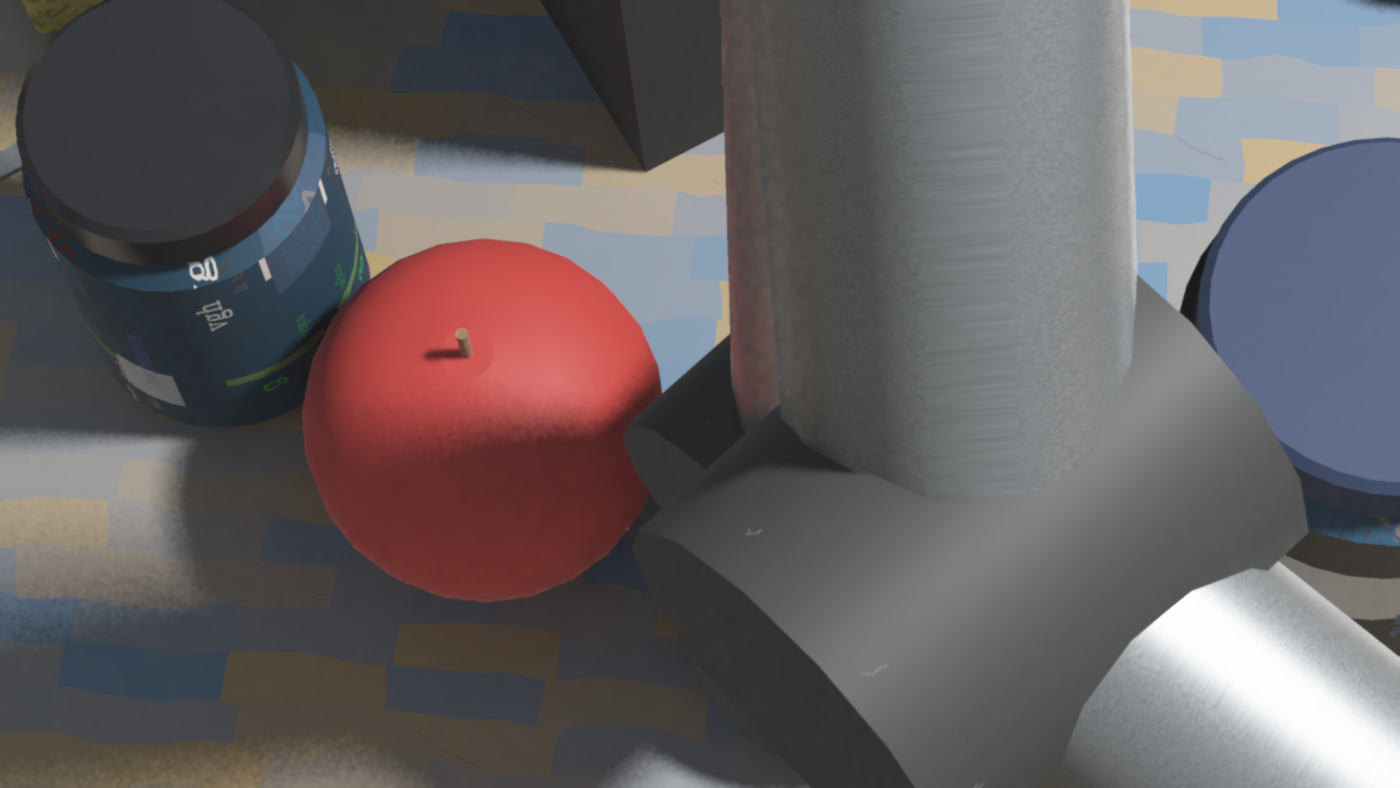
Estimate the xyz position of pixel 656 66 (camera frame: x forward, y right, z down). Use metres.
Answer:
(0.854, -0.010, -0.072)

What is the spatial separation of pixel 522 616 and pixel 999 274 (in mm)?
390

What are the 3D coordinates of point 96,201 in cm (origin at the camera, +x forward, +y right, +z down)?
(78.8, -12.2, -3.9)

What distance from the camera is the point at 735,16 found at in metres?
0.567

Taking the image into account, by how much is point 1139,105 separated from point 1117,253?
0.413 meters

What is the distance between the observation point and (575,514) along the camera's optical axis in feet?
2.652

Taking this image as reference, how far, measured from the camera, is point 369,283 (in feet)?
2.708

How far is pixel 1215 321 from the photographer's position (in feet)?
2.480

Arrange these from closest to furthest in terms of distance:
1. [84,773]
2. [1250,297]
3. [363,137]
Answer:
[1250,297] → [84,773] → [363,137]

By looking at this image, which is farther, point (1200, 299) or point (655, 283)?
point (655, 283)

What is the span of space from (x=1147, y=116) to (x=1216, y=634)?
0.402 metres

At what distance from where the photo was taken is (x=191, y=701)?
851 mm

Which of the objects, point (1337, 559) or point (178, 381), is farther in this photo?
point (178, 381)

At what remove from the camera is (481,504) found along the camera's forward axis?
80.1cm

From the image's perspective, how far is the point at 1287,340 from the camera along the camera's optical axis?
75.4cm

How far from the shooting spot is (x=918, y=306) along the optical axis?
480 mm

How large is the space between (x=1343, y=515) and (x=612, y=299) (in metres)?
0.166
